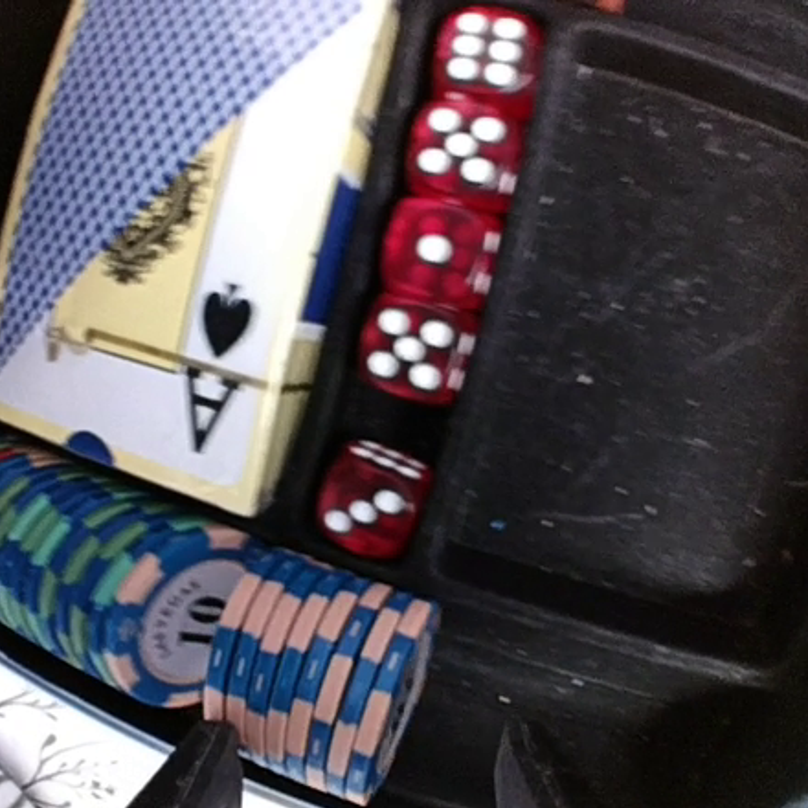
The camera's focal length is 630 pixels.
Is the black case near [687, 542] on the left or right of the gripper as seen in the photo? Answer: For the black case, it's right.
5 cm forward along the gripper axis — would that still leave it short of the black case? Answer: no
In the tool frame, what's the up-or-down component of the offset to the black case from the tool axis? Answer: Target offset 2.3 cm up.
